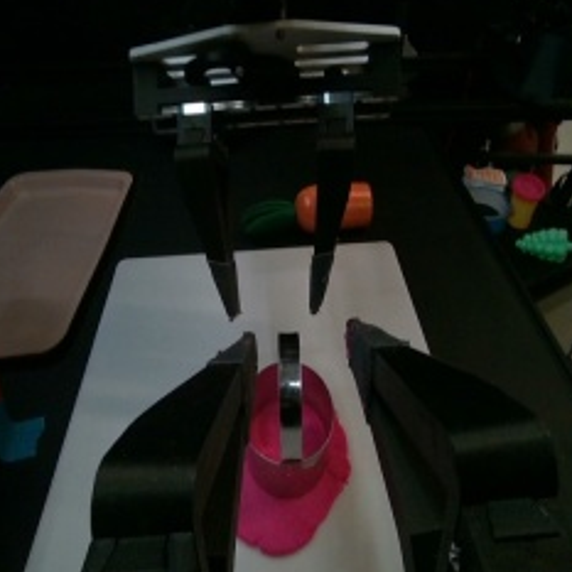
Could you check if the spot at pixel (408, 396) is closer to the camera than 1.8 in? no
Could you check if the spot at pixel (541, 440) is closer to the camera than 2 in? no
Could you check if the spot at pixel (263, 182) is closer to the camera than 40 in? yes
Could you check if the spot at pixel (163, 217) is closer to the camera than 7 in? no
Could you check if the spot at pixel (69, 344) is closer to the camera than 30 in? yes
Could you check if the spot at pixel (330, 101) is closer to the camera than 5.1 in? no
